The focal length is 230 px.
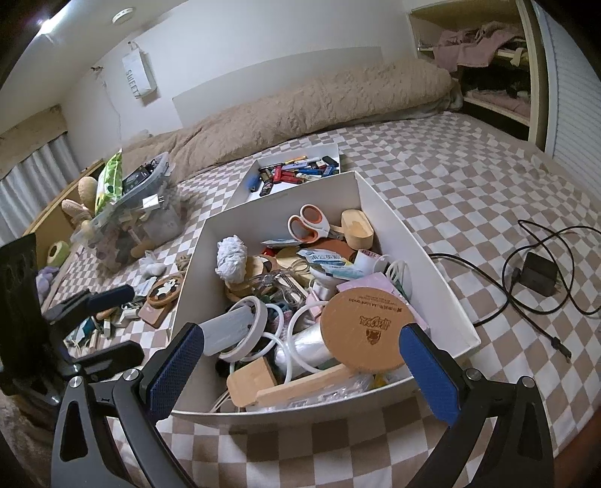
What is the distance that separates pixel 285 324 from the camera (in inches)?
10.10

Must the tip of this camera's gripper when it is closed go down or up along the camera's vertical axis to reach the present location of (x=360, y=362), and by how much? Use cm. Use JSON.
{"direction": "down", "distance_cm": 4.9}

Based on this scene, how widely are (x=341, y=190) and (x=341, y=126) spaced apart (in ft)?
2.10

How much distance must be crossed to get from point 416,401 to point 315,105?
94.8cm

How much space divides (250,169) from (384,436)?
70.8 cm

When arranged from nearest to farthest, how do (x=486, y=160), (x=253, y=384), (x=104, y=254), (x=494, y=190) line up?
(x=253, y=384)
(x=494, y=190)
(x=486, y=160)
(x=104, y=254)

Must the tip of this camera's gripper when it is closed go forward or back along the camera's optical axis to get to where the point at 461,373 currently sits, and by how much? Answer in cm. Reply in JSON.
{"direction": "back", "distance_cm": 6.6}

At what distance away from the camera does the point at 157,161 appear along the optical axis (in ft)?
1.82

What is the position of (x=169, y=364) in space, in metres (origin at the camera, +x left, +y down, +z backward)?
(0.051, 0.041, -0.072)

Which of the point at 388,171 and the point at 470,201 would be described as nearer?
the point at 470,201

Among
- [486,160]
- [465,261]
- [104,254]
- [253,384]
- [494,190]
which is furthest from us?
[104,254]

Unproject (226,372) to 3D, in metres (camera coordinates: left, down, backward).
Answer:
(0.096, 0.143, -0.256)

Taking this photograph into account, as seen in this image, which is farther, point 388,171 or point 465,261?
point 388,171

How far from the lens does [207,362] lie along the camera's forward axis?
24.1 cm

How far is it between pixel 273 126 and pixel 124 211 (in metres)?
0.64

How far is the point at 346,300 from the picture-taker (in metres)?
0.23

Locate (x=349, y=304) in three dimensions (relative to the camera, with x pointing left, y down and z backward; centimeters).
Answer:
(-4.6, 4.5, -22.0)

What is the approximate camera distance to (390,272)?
0.28 meters

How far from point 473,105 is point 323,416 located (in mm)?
1258

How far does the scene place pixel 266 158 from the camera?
0.69 meters

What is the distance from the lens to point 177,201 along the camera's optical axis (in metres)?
0.63

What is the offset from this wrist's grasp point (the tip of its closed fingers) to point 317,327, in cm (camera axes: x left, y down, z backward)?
(-1.4, 3.3, -9.8)

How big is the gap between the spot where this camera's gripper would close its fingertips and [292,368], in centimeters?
10.7

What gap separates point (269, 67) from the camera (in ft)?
2.86

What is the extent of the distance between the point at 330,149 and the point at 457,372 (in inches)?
27.29

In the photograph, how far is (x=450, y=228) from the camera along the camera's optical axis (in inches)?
13.70

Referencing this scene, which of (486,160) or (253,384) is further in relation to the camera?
(486,160)
